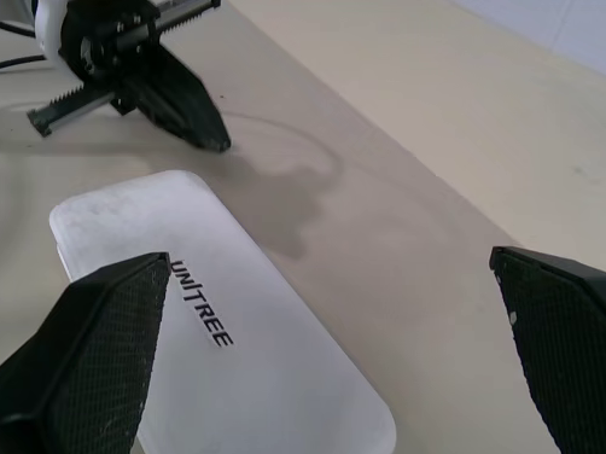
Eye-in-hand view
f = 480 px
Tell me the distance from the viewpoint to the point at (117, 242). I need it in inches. 9.6 inches.
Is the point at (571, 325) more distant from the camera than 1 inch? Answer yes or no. Yes.
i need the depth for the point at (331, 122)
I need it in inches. 16.4 inches.
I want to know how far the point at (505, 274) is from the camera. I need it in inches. 3.9 inches.
